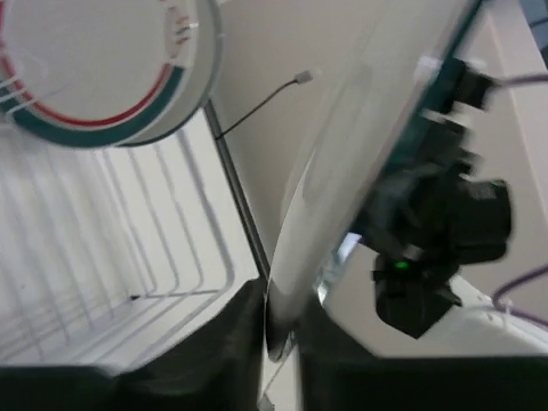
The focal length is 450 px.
The lateral correction needed for the plate at (81,48) is to the left.
Looking down the gripper's axis, the fingertips are behind the plate at (81,48) by 29.0 centimeters.
